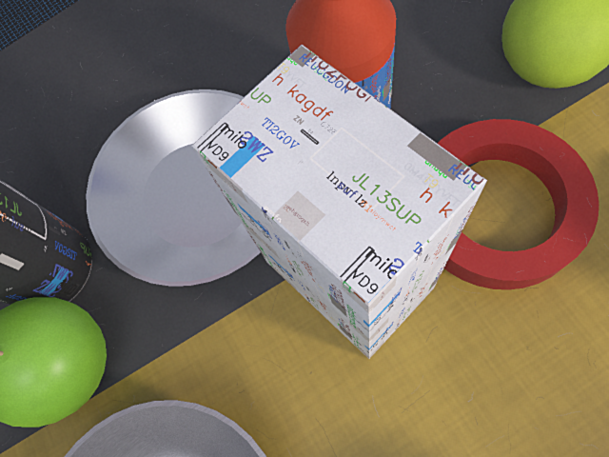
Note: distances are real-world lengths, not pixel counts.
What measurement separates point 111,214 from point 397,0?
28.4cm

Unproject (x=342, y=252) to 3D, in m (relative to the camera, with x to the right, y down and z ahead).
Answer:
(0.013, 0.009, 0.184)

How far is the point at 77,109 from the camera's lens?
0.43m

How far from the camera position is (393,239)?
0.603 ft

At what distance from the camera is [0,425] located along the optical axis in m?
0.35

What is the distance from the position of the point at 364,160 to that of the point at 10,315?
0.23 m

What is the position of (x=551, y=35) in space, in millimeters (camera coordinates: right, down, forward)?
(157, -122, 330)

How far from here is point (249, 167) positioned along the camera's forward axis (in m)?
0.20

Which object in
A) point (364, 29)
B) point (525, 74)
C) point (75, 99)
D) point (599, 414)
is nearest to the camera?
point (364, 29)

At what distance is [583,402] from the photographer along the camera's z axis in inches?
12.22

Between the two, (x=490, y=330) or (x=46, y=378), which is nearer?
(x=46, y=378)

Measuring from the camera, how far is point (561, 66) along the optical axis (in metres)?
0.34

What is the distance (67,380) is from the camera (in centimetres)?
29.6

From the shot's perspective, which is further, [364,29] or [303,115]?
[364,29]

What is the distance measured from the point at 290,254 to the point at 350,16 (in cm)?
13.1

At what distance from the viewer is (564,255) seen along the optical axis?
12.50 inches

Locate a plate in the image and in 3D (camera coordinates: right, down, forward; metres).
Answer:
(166, 195), at (-0.102, -0.024, 0.387)

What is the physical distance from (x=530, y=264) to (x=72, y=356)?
10.91 inches
